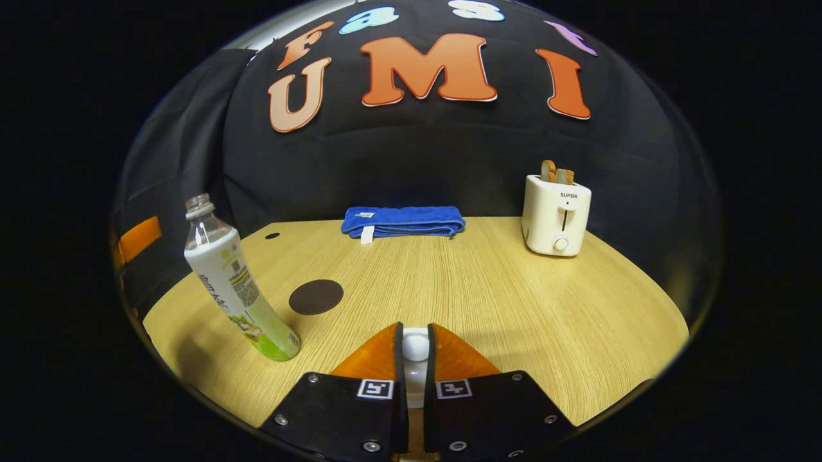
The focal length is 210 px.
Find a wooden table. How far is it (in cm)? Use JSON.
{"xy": [546, 307], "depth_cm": 22.7}
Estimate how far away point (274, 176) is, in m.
0.612
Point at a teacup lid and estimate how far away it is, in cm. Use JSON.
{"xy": [415, 346], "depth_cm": 12.1}
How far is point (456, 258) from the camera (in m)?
0.395
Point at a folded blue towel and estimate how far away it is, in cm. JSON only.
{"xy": [404, 221], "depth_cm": 54.3}
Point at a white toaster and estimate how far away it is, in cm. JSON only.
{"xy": [555, 215], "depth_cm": 31.7}
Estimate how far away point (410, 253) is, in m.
0.433
